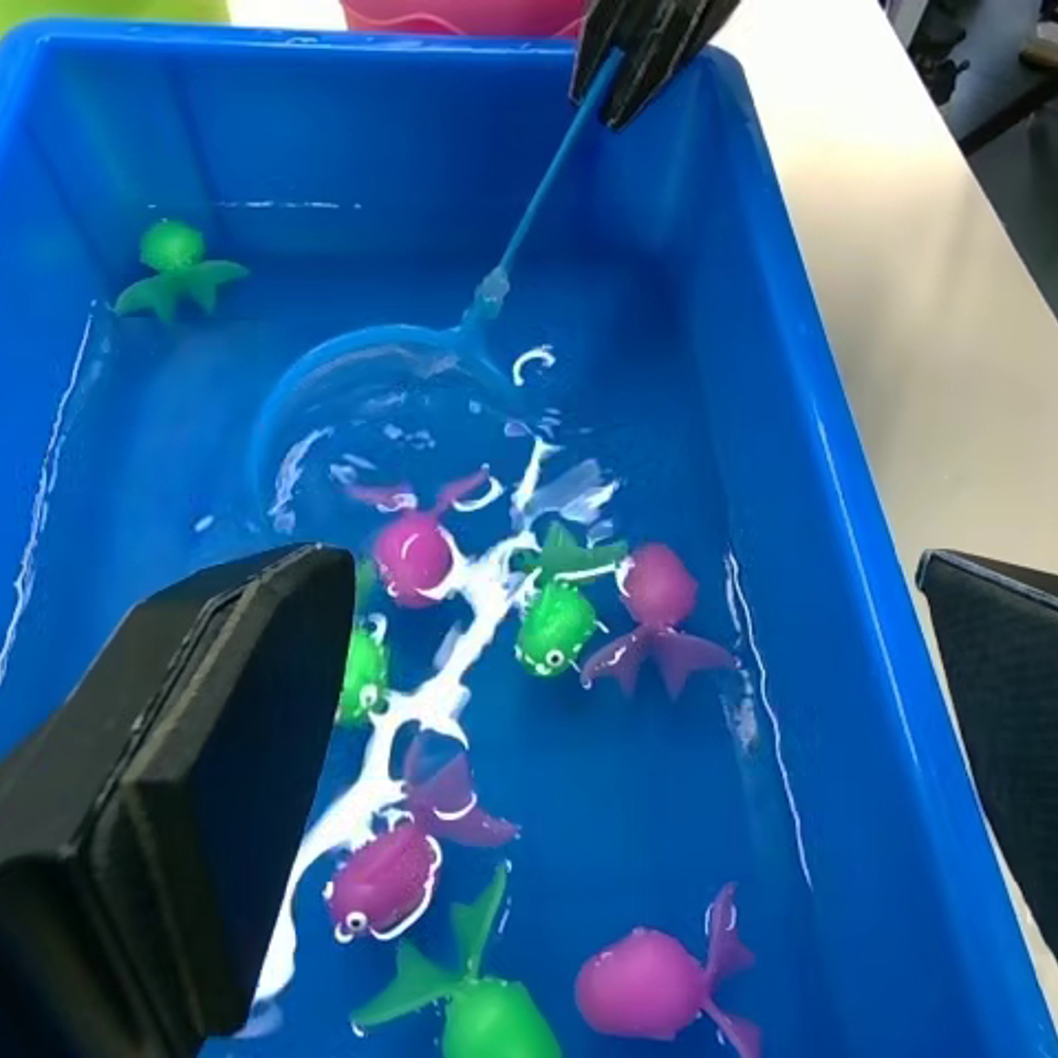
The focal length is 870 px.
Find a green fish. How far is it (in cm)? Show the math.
Position in the image: (560, 618)
Endpoints: (529, 669), (579, 591)
Apparent size = √((579 − 529)² + (669 − 591)²) = 93 px
Real size ≈ 2.1 cm
Distance from the camera = focal length × real size / apparent size = 870 × 2.1 / 93 = 19.6 cm
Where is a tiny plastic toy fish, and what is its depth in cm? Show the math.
Position in the image: (175, 247)
Endpoints: (167, 322), (202, 239)
Apparent size = √((202 − 167)² + (322 − 239)²) = 90 px
Real size ≈ 2.5 cm
Distance from the camera = focal length × real size / apparent size = 870 × 2.5 / 90 = 24.2 cm
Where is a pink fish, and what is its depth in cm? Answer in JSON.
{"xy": [640, 990], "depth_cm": 15.2}
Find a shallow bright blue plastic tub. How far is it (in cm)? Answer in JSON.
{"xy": [18, 556], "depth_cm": 18.8}
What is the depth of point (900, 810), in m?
0.140
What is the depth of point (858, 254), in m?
0.327
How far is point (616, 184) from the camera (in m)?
0.244
